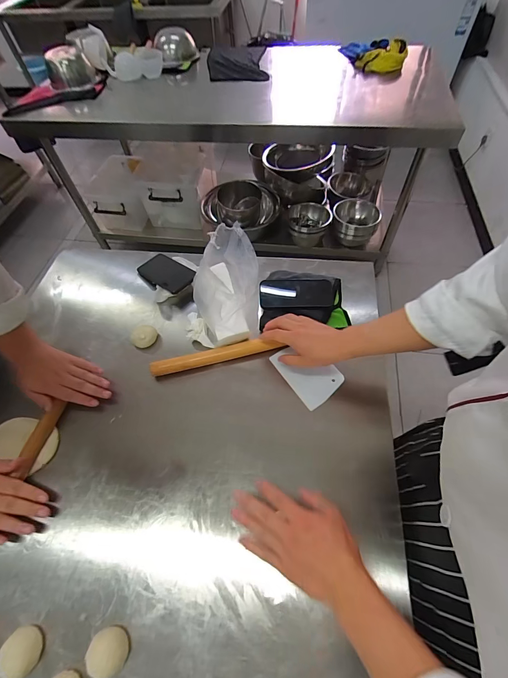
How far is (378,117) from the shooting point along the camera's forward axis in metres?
1.47

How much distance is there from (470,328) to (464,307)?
2.7 centimetres

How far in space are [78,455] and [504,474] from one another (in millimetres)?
582

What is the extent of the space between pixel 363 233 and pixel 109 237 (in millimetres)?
1342

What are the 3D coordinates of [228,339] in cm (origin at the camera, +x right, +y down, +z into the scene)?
(-4.8, 0.0, 58.5)

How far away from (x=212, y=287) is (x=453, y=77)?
100.10 inches

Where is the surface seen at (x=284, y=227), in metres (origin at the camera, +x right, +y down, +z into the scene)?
(0.150, -0.550, 1.520)

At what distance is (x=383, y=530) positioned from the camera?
50.5 centimetres

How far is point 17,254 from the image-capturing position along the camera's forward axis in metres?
2.07

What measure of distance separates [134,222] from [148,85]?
1.985ft

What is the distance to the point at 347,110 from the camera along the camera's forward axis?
4.386ft

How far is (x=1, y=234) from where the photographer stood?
75.27 inches

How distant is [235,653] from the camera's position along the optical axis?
38.7 cm

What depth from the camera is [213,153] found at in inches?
66.73

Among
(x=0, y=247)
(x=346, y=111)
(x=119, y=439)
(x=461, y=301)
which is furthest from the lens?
(x=0, y=247)

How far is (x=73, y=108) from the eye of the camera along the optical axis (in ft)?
4.49

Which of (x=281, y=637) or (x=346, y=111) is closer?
(x=281, y=637)

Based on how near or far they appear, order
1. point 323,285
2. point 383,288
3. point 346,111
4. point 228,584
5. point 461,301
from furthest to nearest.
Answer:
point 383,288 → point 346,111 → point 323,285 → point 228,584 → point 461,301

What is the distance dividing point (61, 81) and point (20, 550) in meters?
1.67

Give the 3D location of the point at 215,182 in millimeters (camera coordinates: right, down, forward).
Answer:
(-247, -987, 1954)

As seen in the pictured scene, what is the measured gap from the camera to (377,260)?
1.59m

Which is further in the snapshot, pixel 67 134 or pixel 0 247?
pixel 0 247

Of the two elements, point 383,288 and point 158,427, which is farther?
point 383,288
